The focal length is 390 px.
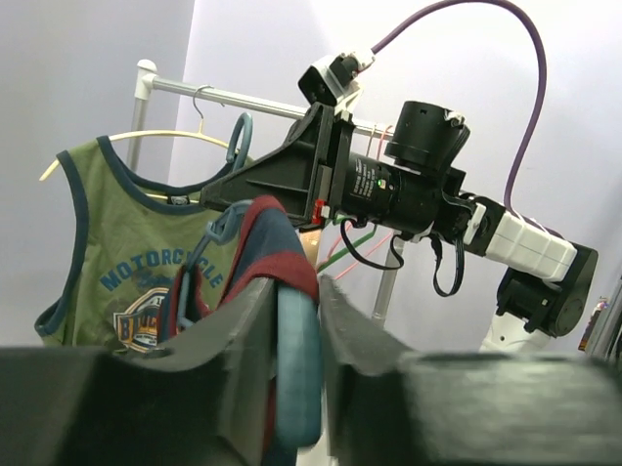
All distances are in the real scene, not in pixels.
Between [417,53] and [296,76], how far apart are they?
265mm

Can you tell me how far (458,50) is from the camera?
2.602ft

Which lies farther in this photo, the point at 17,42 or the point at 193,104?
the point at 193,104

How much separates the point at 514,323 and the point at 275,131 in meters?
0.641

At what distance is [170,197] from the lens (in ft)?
2.103

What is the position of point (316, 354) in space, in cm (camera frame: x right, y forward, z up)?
(0.2, 11.0, -3.5)

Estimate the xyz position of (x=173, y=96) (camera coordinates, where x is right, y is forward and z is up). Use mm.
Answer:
(-333, 929, 332)

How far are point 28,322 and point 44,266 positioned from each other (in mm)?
115

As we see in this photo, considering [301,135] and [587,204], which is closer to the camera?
[301,135]

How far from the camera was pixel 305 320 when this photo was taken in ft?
0.380

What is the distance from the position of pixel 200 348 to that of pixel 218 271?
50.8 cm

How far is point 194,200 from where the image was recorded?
2.206ft

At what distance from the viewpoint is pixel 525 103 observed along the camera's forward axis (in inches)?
30.78

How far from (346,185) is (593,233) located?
73.0cm

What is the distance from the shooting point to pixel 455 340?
33.87 inches

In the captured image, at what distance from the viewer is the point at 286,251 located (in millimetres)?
136

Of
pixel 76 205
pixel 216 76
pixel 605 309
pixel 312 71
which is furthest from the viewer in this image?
pixel 216 76

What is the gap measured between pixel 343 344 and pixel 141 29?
89.7 centimetres

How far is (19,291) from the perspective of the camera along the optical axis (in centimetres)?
69.2

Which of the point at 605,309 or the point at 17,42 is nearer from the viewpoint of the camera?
the point at 17,42

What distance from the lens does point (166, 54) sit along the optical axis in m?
0.863

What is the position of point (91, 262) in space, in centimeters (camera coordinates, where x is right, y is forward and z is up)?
(-32.2, 55.8, -4.3)

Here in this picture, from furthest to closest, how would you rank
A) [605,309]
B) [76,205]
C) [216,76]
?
[216,76], [605,309], [76,205]
